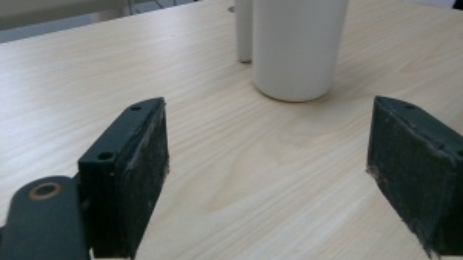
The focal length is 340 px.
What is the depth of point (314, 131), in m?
0.24
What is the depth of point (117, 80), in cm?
30.9
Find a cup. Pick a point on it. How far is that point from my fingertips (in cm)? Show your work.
Where the fingertips would meet: pixel (271, 117), depth ~ 11.4 cm
Cup: pixel (299, 26), depth ~ 24.2 cm
Ahead = object depth - fingertip depth = 24.2 - 11.4 = 12.8 cm
Right of the fingertips ~ 3.1 cm
Down from the fingertips ~ -5.7 cm
Straight-line distance = sqrt(ahead**2 + right**2 + down**2) = sqrt(12.8**2 + 3.1**2 + (-5.7)**2) = 14.4 cm
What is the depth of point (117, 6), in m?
1.68
